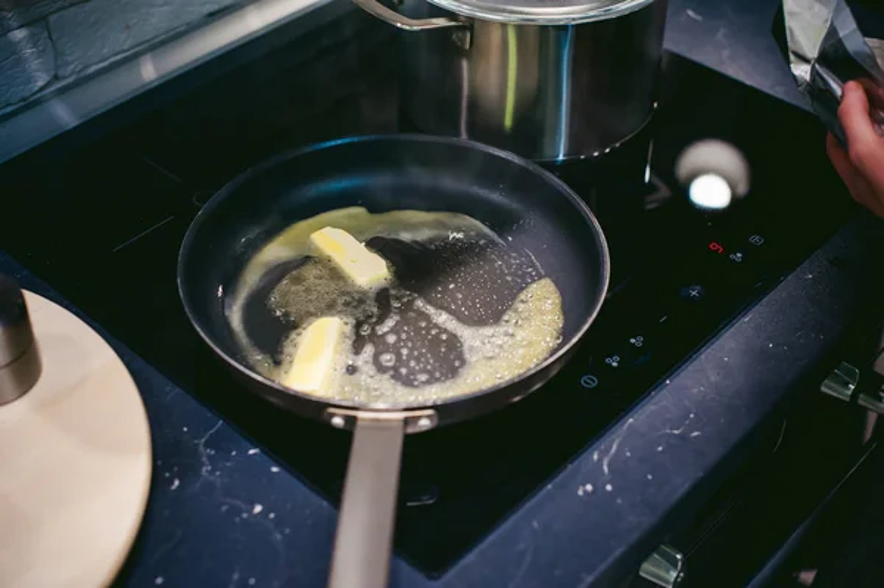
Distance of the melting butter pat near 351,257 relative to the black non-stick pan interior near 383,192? 0.088 m
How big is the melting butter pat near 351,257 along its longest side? 0.050 m
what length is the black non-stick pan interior 0.249 m
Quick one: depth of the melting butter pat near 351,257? 0.871 m
